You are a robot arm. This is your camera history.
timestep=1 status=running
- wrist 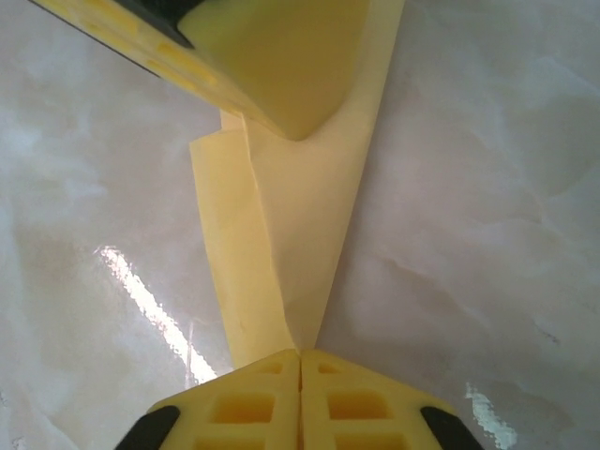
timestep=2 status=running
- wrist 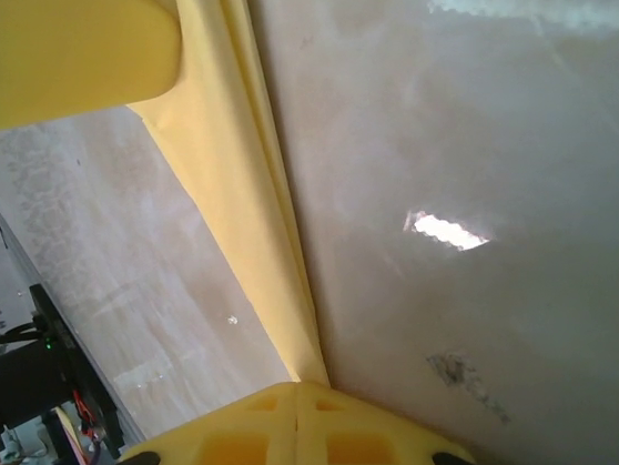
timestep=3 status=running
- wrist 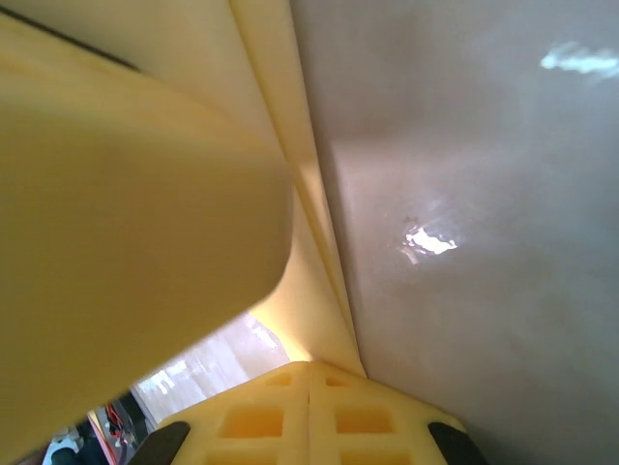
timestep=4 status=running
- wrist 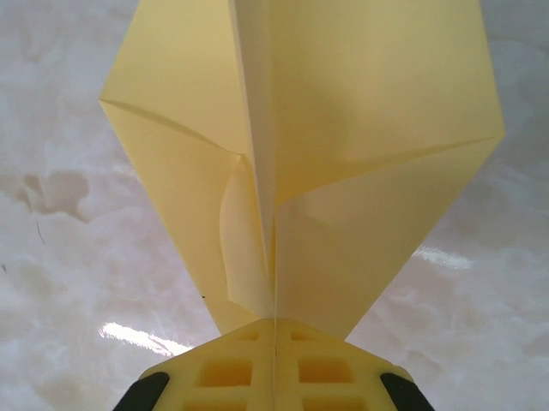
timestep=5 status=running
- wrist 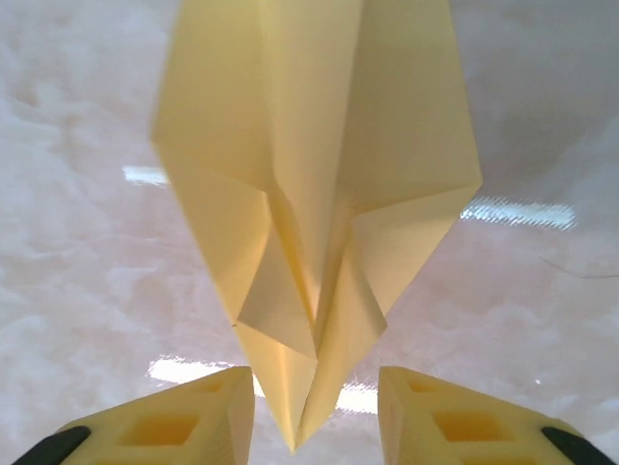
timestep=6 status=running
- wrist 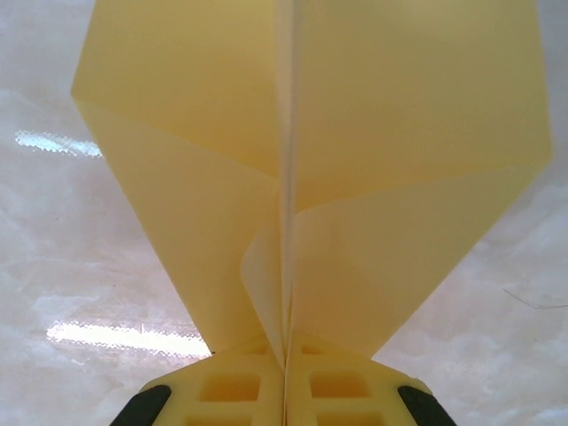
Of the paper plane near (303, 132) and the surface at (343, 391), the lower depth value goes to the surface at (343, 391).
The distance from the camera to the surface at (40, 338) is 120 mm.
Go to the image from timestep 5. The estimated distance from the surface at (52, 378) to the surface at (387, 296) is 154 mm.
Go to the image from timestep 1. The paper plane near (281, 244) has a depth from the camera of 96 mm.
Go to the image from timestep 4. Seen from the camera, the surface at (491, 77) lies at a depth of 163 mm.
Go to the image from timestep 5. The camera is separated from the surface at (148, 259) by 161 mm.
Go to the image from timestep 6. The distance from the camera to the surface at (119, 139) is 108 mm.
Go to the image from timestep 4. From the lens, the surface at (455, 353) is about 172 mm away.
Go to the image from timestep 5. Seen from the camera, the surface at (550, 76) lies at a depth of 128 mm.
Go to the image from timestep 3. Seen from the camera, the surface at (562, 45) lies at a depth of 38 mm.
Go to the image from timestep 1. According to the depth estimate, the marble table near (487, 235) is 94 mm from the camera.
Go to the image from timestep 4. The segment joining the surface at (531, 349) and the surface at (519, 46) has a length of 152 mm.
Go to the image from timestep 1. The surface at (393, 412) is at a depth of 63 mm.
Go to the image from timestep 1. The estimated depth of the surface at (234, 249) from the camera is 101 mm.
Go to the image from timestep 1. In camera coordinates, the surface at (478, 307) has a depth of 93 mm.
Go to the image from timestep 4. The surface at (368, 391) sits 57 mm from the camera.
